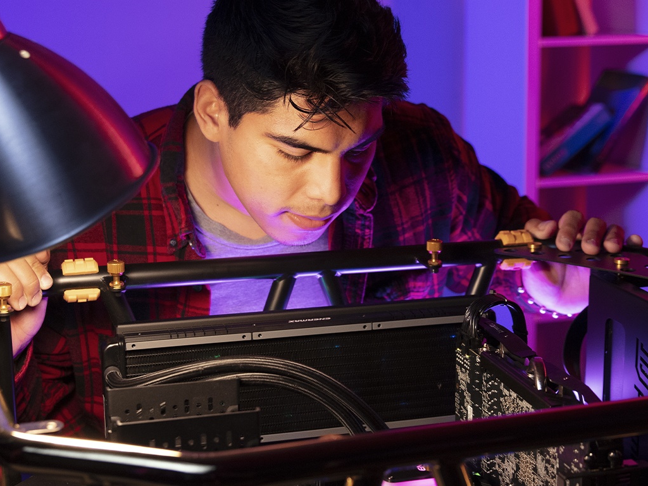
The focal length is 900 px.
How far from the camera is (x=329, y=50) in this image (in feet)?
3.63

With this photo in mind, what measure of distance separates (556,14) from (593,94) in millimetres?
281

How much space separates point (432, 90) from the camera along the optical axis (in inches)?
99.3

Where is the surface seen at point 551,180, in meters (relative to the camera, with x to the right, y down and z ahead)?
(0.53, -0.15, 2.17)

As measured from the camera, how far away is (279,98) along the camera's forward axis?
1.13m

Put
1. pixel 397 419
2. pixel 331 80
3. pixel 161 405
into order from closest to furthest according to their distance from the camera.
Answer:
pixel 161 405, pixel 397 419, pixel 331 80

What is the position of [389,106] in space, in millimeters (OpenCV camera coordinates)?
(118, -247, 1640)

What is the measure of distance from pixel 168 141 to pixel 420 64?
46.9 inches

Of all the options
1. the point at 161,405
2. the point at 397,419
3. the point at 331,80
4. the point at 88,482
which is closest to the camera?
the point at 88,482

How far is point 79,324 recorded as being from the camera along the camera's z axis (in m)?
1.33

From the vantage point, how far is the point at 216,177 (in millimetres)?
1461

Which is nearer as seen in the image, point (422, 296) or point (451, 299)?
point (451, 299)

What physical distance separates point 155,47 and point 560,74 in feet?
3.42

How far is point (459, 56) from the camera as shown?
7.93ft

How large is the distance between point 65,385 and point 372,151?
0.62 meters

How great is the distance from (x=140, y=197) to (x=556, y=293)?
0.73m

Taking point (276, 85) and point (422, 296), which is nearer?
point (276, 85)

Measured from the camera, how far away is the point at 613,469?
25.5 inches

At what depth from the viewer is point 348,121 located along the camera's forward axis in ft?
3.61

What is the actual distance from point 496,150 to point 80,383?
1.30 m

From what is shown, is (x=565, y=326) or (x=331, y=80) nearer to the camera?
(x=331, y=80)

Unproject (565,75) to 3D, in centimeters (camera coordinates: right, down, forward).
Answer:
(61, -43, 234)

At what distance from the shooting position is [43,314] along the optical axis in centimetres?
101
